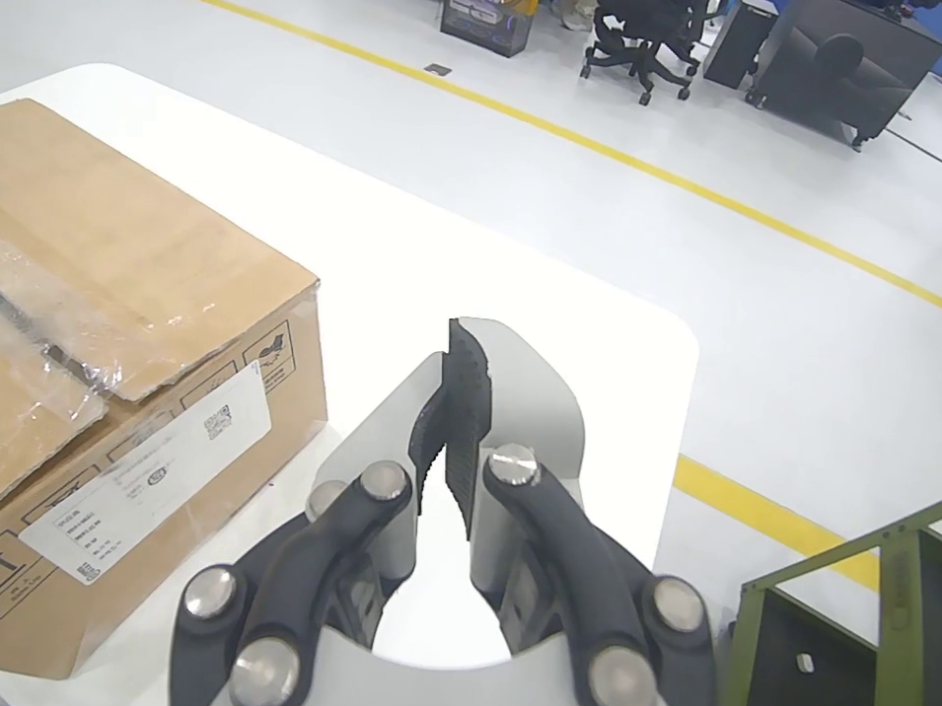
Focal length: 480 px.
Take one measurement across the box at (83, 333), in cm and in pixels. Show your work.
Physical size ≈ 29.9 cm
Edge pixels: (83, 132), (83, 659)
Size in pixels = 659 - 132 = 527 px
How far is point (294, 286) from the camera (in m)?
0.238
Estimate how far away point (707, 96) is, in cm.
243.0
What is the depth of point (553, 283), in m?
0.494
